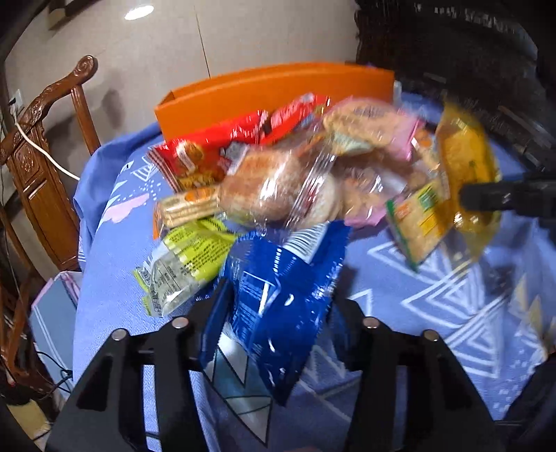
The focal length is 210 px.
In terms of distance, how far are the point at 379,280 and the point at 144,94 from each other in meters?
0.655

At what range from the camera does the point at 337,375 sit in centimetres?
10.5

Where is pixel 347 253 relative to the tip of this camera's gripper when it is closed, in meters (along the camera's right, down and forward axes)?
(0.059, -0.015, 0.036)

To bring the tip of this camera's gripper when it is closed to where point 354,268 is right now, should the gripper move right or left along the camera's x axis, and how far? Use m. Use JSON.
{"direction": "right", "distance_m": 0.061}

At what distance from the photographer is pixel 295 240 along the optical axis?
0.107 meters

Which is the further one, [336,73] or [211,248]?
[336,73]

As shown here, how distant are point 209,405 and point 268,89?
284mm

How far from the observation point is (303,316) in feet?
0.287

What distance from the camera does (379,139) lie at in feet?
0.523

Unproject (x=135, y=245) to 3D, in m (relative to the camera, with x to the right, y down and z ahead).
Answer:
(-0.158, 0.019, 0.204)

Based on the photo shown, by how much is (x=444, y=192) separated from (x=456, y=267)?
0.232 feet

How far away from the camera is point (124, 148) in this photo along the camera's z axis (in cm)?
39.2

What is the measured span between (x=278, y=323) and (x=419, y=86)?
0.681m

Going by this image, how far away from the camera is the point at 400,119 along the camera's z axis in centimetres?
15.9

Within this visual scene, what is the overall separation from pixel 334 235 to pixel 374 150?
11.2 cm

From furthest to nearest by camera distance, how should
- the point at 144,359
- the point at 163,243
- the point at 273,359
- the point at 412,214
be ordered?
the point at 163,243 → the point at 412,214 → the point at 273,359 → the point at 144,359

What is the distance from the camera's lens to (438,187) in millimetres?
156

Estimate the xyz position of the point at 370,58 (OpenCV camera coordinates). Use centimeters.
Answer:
(28.7, -51.3, 44.4)

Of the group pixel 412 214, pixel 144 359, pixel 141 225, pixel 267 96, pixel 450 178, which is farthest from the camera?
pixel 141 225

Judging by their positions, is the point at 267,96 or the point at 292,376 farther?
the point at 267,96

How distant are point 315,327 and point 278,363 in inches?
0.92

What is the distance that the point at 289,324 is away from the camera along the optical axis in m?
0.086

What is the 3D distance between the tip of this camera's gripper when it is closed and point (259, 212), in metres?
0.047

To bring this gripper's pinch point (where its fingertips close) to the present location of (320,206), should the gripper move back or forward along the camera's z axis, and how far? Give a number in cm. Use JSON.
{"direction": "forward", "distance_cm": 2.3}

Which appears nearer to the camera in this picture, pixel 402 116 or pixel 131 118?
pixel 402 116

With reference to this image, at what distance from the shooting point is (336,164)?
0.172 metres

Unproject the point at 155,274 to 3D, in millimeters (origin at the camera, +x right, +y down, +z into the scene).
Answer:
(-93, 35, 146)
